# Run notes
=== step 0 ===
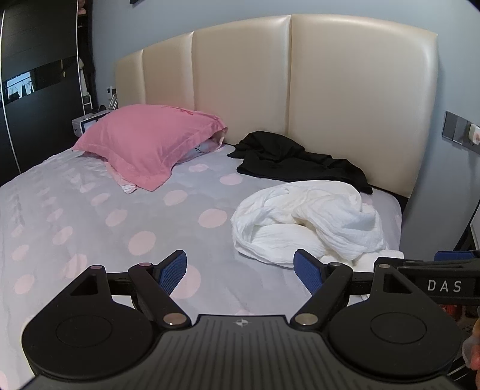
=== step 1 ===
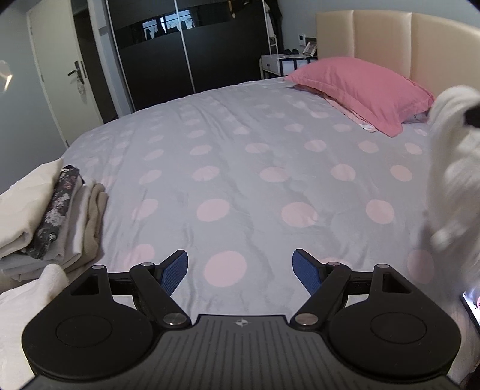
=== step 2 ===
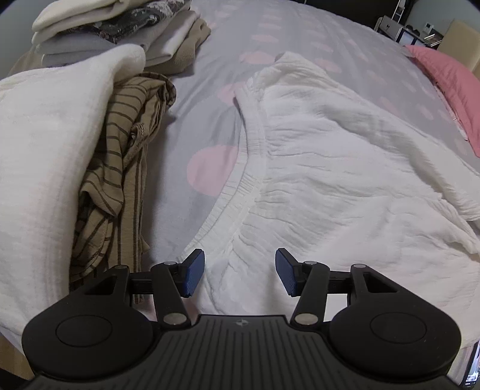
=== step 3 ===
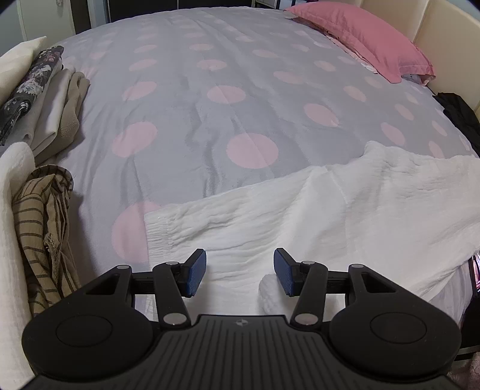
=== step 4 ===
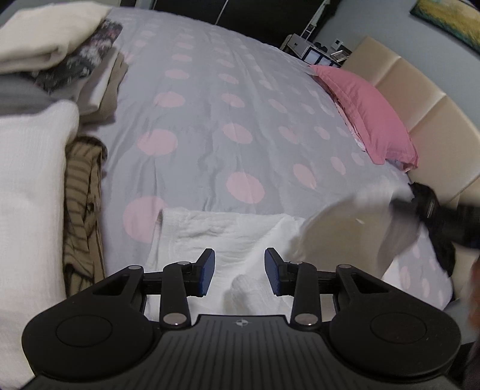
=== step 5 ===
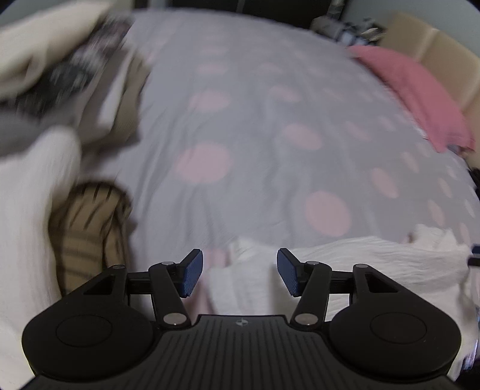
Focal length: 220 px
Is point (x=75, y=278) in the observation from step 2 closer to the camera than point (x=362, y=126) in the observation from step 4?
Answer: Yes
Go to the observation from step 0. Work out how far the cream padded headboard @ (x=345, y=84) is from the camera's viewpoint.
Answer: Approx. 535 millimetres
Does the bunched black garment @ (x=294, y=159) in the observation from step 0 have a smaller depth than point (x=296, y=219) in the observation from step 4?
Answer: No
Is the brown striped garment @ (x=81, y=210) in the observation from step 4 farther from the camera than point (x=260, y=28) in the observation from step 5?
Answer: No
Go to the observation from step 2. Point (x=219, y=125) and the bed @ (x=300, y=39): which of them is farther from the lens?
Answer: The bed @ (x=300, y=39)
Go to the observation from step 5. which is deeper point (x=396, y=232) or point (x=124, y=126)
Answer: Point (x=396, y=232)
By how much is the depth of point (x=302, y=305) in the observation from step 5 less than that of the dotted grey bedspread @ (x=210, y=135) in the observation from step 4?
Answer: 357 millimetres
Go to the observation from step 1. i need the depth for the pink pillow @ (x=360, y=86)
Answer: Approx. 708 millimetres
